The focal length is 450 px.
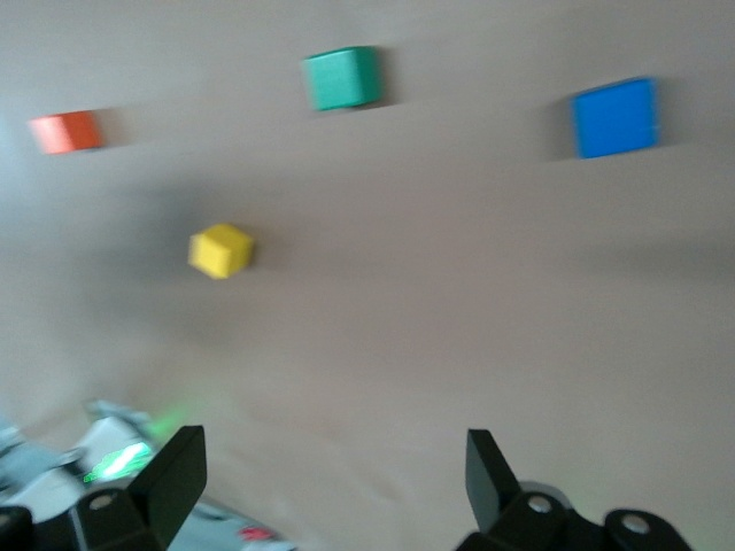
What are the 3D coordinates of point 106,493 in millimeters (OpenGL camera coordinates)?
(-70, -57, -116)

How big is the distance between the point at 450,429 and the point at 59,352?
93.7 cm

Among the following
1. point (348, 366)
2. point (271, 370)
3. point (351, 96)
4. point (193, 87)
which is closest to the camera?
point (351, 96)

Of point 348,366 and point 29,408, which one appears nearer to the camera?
point 348,366

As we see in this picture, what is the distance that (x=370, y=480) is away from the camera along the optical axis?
0.739 meters

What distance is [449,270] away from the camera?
0.505 meters

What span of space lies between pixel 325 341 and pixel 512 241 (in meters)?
0.305

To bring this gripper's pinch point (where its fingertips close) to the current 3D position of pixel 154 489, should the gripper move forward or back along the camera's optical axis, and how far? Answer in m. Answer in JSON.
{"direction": "back", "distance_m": 0.050}

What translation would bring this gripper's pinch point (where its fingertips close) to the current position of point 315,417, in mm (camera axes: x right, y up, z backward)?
(-79, -169, -563)

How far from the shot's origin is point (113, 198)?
2.293 feet

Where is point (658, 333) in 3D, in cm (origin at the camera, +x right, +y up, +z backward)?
(28.6, -5.6, -43.7)

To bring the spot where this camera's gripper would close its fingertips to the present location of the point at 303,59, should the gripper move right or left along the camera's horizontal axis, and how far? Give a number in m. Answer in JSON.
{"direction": "left", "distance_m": 0.060}

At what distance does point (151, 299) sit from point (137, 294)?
0.032 metres

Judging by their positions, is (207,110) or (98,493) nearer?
(98,493)

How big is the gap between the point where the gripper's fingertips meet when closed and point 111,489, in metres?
0.074

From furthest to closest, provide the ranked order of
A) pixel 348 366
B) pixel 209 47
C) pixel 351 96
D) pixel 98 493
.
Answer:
pixel 348 366 > pixel 209 47 > pixel 351 96 > pixel 98 493

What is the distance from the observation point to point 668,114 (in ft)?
1.174

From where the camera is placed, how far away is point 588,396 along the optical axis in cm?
50.1

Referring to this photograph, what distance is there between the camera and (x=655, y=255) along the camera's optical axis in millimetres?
408

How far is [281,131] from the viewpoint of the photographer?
51.7 centimetres

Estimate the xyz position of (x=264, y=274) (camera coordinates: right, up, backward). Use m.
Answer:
(-0.150, 0.004, -0.633)

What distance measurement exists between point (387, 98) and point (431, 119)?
51mm

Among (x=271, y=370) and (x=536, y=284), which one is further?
(x=271, y=370)

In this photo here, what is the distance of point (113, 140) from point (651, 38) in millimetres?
666

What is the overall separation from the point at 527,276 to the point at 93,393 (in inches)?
41.05

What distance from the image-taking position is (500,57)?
15.40 inches

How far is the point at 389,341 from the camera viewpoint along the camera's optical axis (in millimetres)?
588
